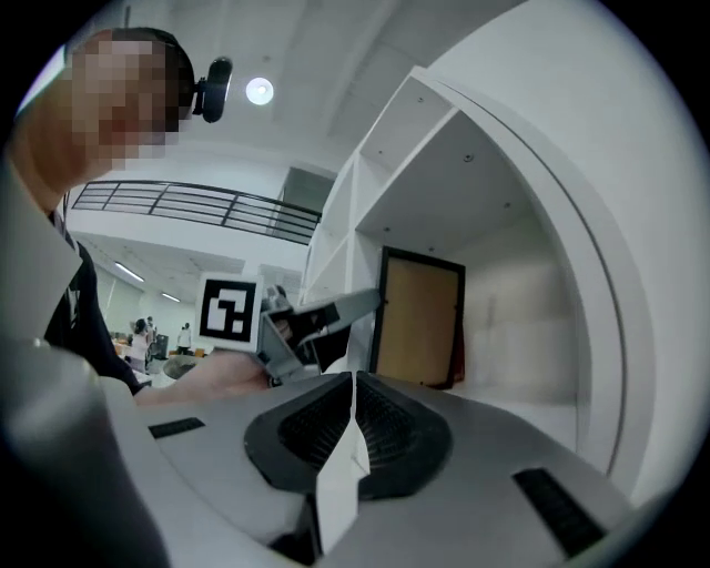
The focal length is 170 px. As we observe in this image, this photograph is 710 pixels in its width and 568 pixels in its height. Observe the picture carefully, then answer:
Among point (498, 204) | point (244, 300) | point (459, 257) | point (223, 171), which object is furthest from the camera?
point (223, 171)

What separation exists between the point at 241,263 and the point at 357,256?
8.133 ft

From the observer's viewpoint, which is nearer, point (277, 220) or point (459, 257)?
point (459, 257)

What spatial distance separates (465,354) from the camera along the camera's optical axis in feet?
0.98

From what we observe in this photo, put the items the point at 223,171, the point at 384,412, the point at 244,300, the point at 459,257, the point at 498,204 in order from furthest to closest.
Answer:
the point at 223,171, the point at 459,257, the point at 498,204, the point at 244,300, the point at 384,412

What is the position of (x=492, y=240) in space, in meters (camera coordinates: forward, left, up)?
(0.278, -0.281, 0.100)

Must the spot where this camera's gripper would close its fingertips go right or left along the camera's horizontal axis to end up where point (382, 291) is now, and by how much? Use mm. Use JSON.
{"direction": "right", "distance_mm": 41}

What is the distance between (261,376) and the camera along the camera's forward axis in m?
0.14

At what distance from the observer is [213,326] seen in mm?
116

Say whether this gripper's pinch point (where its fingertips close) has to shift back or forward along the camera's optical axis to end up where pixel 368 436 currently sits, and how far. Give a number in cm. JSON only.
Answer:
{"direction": "back", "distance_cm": 2.2}

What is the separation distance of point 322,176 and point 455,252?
3916 mm

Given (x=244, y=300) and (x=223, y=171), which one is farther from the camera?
(x=223, y=171)

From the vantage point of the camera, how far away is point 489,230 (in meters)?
0.27

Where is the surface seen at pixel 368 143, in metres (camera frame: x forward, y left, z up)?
(0.385, -0.041, 0.412)

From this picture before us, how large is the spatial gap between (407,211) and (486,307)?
238 millimetres

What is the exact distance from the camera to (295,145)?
2865 mm

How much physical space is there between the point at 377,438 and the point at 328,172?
13.393 feet

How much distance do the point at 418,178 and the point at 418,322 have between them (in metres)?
0.20

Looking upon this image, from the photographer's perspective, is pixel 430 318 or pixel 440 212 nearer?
pixel 430 318

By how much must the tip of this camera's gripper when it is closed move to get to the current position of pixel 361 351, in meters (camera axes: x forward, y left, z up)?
(0.154, -0.018, -0.048)

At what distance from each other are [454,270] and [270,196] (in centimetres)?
342.7

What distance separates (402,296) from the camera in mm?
212

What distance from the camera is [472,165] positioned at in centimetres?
16.5

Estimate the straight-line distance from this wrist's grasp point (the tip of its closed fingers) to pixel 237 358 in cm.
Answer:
9.7

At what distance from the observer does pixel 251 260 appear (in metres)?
2.11

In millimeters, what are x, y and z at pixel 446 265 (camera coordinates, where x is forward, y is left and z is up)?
(234, -140, 35)

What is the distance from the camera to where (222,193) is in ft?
7.34
